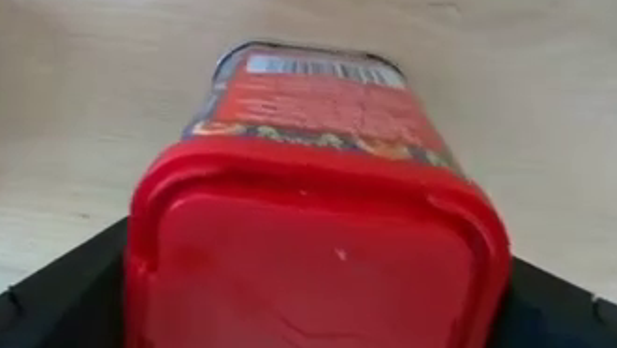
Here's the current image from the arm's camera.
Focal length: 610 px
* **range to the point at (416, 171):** 7.8 cm.
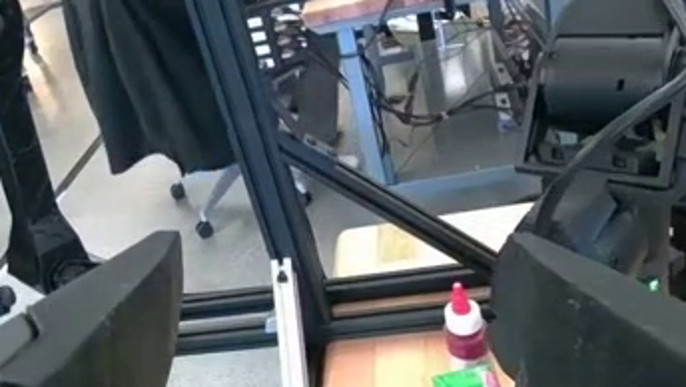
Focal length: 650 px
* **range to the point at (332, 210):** 227.8 cm.
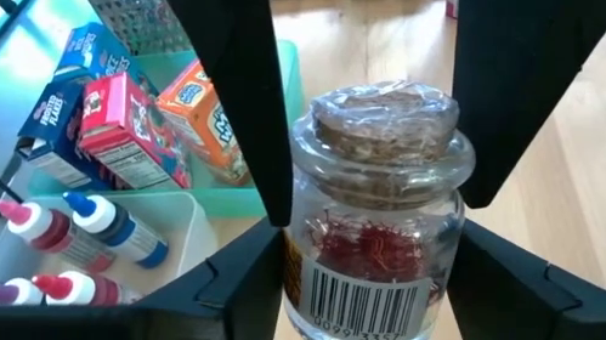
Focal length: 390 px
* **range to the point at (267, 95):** 6.7 cm.
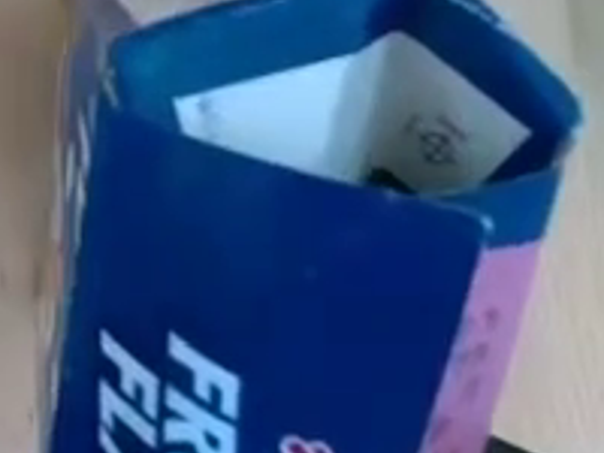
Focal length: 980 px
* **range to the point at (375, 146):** 7.6 cm.
